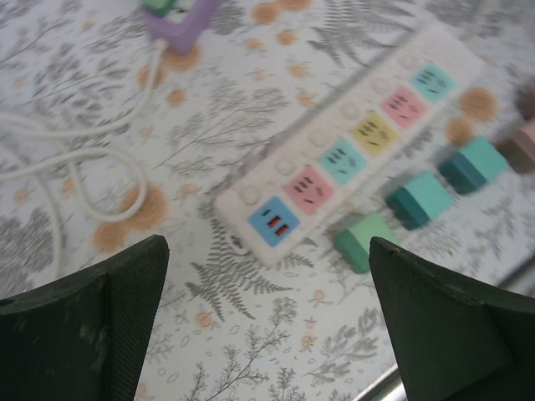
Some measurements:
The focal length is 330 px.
> In order to align with the purple socket strip near (180,35), should the arm translate left or right?
left
> What's the left-right separation from the fingertips to the white power strip near (299,184), in cm?
right by 2.9
> Along the tool's pointing axis, how far past the tip is the purple socket strip near (180,35), in cm? Number only.
26.1
> How much does the wrist need to advance for the fingertips to be even with the white power strip near (299,184), in cm? Number only.
12.1
